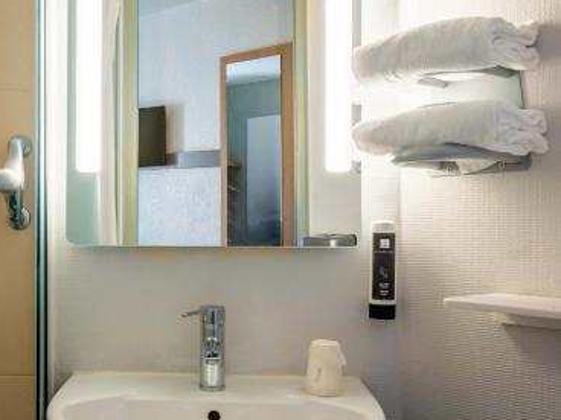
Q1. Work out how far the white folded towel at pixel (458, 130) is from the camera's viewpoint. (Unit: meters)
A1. About 1.42 m

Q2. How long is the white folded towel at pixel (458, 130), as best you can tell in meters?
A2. About 0.29 m

